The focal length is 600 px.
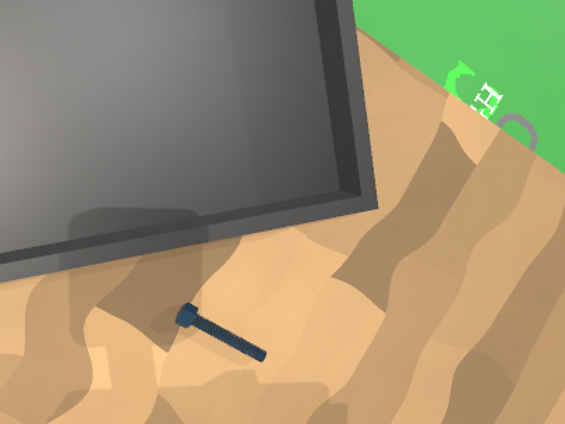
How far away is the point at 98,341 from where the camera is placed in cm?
22.0

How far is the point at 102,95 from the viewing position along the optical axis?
0.207 metres

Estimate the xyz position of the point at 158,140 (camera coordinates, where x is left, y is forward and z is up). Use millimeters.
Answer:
(44, 213, 25)

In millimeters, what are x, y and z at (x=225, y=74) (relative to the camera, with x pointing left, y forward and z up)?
(20, 216, 49)

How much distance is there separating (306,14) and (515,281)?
143mm

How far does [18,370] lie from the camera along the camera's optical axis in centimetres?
21.4

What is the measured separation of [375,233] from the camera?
9.46 inches

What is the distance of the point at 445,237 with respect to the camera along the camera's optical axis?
0.248m

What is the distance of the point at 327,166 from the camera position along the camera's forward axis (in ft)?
0.751

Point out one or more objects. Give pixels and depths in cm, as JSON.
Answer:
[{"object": "bolt", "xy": [218, 332], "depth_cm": 22.4}, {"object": "tray", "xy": [89, 74], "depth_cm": 20.5}]

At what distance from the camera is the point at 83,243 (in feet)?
0.654

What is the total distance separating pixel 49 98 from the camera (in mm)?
203
